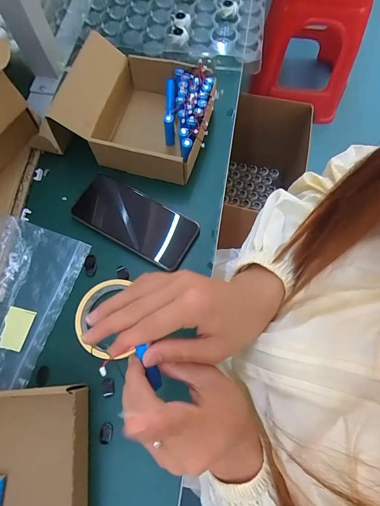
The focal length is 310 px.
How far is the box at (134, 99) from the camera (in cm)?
44.1
